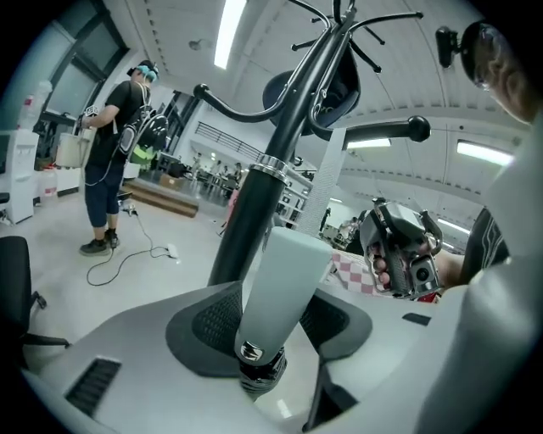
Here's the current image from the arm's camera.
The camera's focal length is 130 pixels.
Of the black coat rack pole located at 263,191 and pixel 206,107, which has the smaller depth? -> the black coat rack pole located at 263,191
Of pixel 251,156 and pixel 297,181, which has the smaller depth? -> pixel 297,181
Of pixel 207,214 and pixel 185,209, which has the smaller depth? -> pixel 185,209
Of pixel 155,236 and pixel 169,213, which has the smaller depth? -> pixel 155,236
